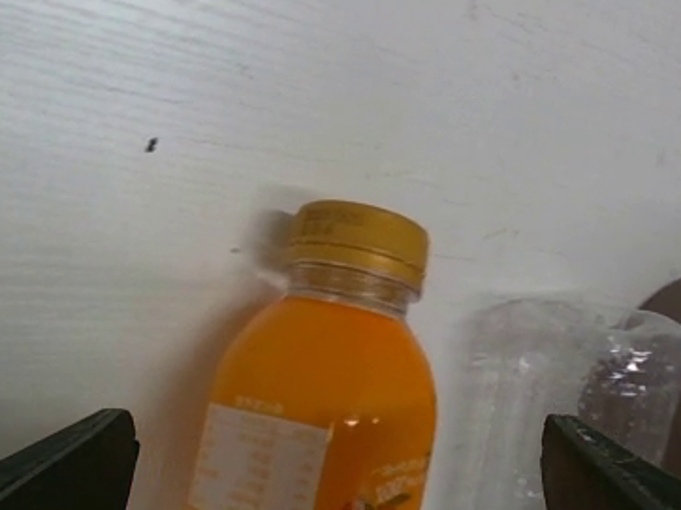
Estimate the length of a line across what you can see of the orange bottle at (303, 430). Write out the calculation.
Actual size: about 5.6 cm
Endpoints: (209, 408), (427, 459)
Size in the image = sqrt((427 - 209)^2 + (459 - 408)^2) = 224 px
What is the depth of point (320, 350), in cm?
17.7
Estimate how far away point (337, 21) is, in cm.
21.0
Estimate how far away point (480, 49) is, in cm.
24.0
